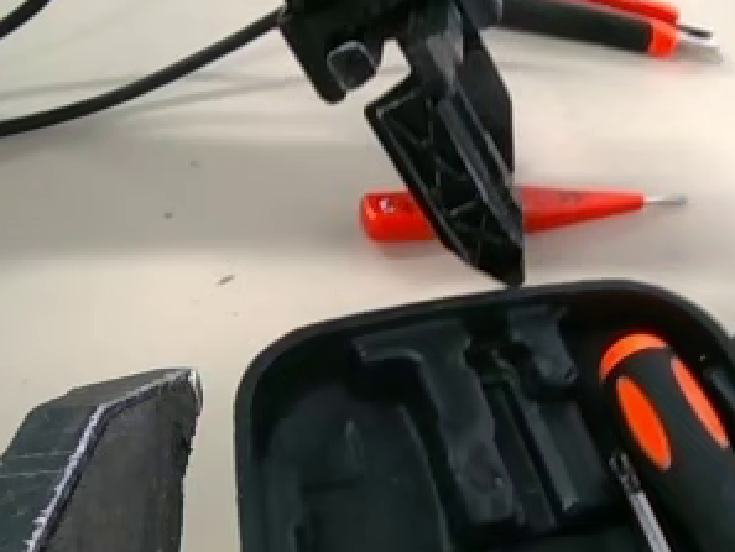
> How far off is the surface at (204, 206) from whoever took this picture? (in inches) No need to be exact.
13
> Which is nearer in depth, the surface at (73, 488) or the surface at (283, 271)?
surface at (73, 488)
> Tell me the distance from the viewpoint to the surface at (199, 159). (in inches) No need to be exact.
14
